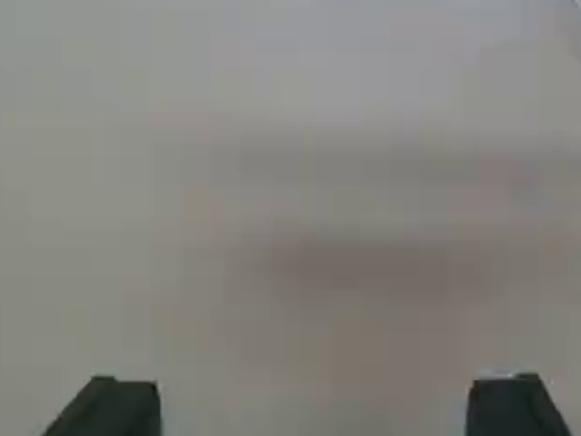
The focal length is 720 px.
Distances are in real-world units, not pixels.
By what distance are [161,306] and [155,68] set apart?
0.638 ft

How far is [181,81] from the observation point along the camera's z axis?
557 millimetres

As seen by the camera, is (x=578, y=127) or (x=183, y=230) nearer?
(x=578, y=127)

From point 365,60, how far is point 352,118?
0.045 metres

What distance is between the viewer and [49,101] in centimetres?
57.3

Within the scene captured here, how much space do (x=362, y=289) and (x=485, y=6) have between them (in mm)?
243

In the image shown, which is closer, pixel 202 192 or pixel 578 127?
pixel 578 127

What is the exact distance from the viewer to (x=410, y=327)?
594mm

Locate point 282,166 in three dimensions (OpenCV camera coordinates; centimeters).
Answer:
(-0.6, -4.1, 56.8)

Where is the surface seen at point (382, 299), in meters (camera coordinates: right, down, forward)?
(0.076, 0.065, 0.590)

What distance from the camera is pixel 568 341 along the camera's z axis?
583 millimetres

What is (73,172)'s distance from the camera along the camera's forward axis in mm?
587

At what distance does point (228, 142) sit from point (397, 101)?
0.135 m

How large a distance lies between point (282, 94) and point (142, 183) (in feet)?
0.435

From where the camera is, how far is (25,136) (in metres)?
0.583

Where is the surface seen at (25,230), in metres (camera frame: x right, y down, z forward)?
(-0.212, 0.008, 0.605)

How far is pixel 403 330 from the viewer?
0.595 meters

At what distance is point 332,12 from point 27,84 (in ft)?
0.795

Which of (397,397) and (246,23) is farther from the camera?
(397,397)

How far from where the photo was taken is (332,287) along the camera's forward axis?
591 millimetres

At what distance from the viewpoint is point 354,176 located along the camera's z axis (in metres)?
0.563
